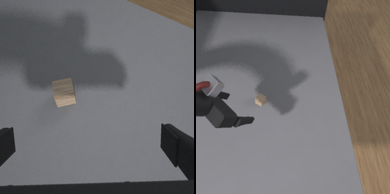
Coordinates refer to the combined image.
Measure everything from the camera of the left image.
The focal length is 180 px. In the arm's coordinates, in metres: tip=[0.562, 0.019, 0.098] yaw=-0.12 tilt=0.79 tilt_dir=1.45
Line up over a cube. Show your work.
Cube: at (63, 92)
Spot straight below the gripper: (95, 171)
Error right in the picture: about -0.041 m
Error up in the picture: about 0.096 m
Picture right, in the arm's axes = (cos(yaw), sin(yaw)) = (cos(-0.12), sin(-0.12)) = (0.993, -0.120)
Picture up, in the arm's axes = (-sin(yaw), cos(yaw)) = (0.120, 0.993)
Move = error right * picture right + error up * picture up = -0.041 * (0.993, -0.120) + 0.096 * (0.120, 0.993) = (-0.029, 0.100) m
Target = tip + move = (0.562, 0.019) + (-0.029, 0.100) = (0.533, 0.119) m
Distance to move = sqrt((-0.029)^2 + 0.100^2) = 0.104 m
Lined up to begin with (within 0.02 m)? 0.104 >= 0.02, so no
